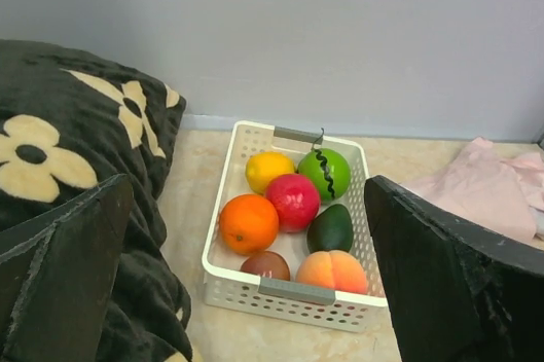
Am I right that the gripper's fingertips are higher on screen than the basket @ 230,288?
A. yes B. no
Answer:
A. yes
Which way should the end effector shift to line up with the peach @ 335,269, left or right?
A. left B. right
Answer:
B. right
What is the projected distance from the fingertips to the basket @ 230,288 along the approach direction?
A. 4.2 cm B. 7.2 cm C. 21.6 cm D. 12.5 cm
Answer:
B. 7.2 cm
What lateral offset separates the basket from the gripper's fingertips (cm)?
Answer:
Left by 1.8 cm
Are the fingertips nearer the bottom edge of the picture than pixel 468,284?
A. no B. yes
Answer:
A. no
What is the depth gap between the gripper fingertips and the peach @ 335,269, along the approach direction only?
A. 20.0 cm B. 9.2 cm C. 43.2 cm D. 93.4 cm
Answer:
B. 9.2 cm
